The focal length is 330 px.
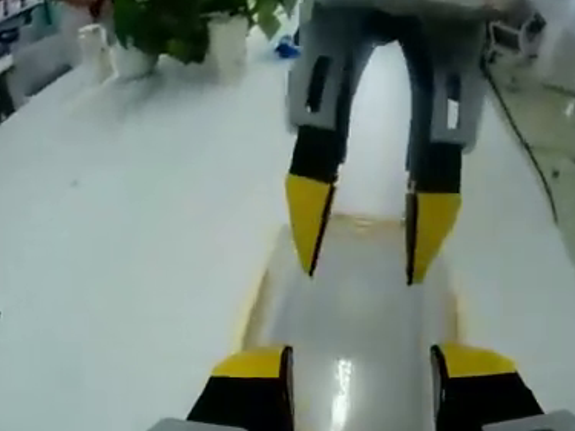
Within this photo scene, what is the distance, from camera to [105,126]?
0.49 meters

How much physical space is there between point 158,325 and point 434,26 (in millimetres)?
272

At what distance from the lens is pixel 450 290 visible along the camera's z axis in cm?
23.8

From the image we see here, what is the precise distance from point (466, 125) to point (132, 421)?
28.1cm

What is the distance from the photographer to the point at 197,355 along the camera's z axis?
0.22m

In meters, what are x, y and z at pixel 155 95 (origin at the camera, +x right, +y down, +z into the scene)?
(-0.263, -0.217, 0.558)

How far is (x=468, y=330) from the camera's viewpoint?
21.0cm

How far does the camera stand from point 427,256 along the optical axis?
0.15m

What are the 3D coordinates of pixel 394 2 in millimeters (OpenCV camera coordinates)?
(41, -91, 111)

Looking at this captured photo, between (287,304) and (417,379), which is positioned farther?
(287,304)

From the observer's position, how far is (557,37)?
1.98m

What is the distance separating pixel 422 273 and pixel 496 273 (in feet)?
0.49

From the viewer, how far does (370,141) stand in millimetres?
396

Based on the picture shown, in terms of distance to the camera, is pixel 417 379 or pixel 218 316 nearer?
pixel 417 379

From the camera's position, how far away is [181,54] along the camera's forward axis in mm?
529

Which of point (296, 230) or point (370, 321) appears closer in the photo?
point (296, 230)

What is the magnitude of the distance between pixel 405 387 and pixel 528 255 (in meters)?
0.18

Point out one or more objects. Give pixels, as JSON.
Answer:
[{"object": "white table", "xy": [63, 286]}, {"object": "clear plastic food container", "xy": [353, 393]}]
